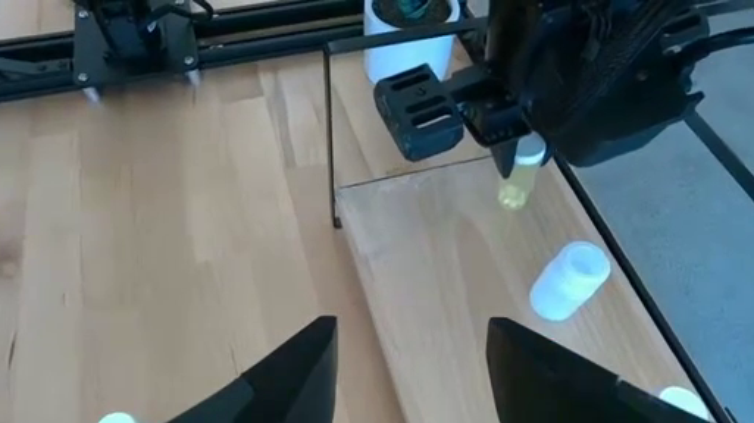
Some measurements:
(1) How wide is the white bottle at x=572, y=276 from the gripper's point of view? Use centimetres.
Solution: 3.4 cm
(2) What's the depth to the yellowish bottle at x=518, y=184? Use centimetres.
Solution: 35.2 cm
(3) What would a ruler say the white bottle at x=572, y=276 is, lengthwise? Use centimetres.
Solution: 6.4 cm
